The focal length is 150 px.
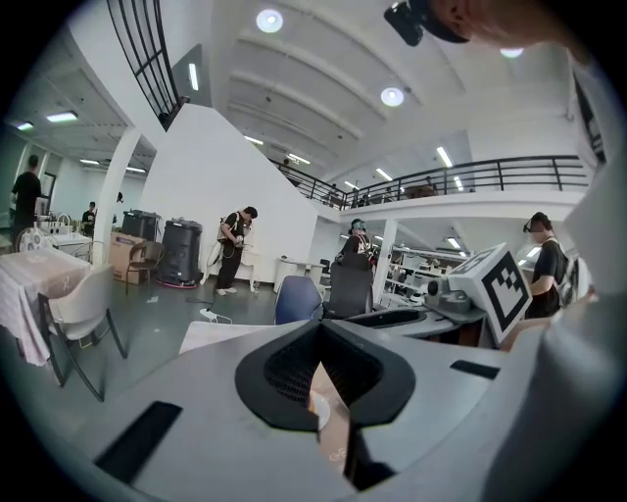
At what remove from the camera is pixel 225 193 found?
2425 mm

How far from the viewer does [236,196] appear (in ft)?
8.334

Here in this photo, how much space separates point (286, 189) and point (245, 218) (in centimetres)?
126.0

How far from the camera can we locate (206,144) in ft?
6.815

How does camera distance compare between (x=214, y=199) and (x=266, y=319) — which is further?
(x=214, y=199)

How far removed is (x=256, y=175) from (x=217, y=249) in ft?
5.314

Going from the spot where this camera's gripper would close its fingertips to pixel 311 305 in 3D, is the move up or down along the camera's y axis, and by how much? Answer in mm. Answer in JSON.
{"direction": "down", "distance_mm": 421}

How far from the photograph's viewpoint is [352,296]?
1.490m

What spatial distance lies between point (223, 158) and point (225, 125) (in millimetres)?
785

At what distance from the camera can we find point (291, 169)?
4.545 metres

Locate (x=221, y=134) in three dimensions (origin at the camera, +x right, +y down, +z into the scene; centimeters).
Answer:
(-186.3, -226.1, 219.1)

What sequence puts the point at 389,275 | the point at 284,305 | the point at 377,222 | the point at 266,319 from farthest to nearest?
1. the point at 377,222
2. the point at 389,275
3. the point at 266,319
4. the point at 284,305

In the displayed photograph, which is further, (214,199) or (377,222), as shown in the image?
(377,222)

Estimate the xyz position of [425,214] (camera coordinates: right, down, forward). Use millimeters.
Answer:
(2440, -785, 2831)

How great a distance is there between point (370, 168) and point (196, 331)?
748.3 cm

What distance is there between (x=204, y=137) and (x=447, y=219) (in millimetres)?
5223

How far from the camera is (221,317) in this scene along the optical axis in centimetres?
148.8

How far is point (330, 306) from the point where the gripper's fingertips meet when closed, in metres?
1.138

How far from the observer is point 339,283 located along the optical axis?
1.500 metres

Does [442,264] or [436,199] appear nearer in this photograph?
[436,199]

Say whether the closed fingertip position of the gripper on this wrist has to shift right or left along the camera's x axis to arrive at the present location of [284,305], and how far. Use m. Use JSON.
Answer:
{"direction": "left", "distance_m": 0.249}

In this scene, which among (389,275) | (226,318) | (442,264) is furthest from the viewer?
(389,275)

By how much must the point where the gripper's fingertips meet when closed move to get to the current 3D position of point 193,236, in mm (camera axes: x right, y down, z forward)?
(-1820, -238, 1705)

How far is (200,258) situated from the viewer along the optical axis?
89.60 inches

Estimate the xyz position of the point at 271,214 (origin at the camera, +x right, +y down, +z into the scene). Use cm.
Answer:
(-92.3, -72.7, 295.2)

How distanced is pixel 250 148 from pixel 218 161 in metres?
0.689

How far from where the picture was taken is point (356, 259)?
1.525 metres
